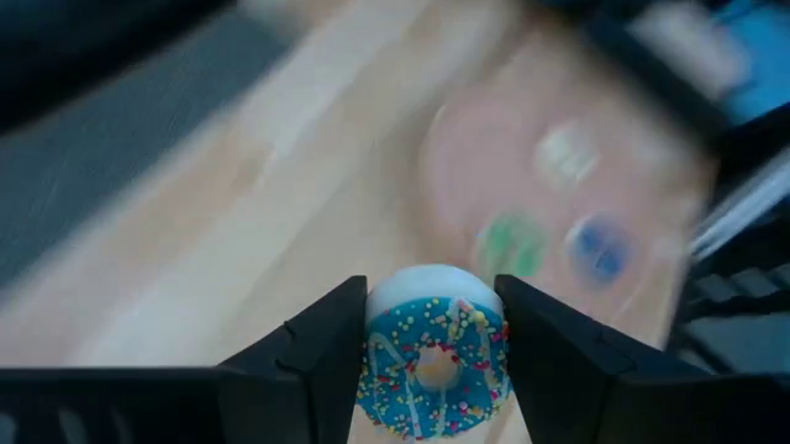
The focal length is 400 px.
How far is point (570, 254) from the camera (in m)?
0.282
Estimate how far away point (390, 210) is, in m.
0.252
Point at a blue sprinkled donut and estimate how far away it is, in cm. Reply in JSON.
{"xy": [435, 384], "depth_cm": 8.8}
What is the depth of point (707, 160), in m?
0.372
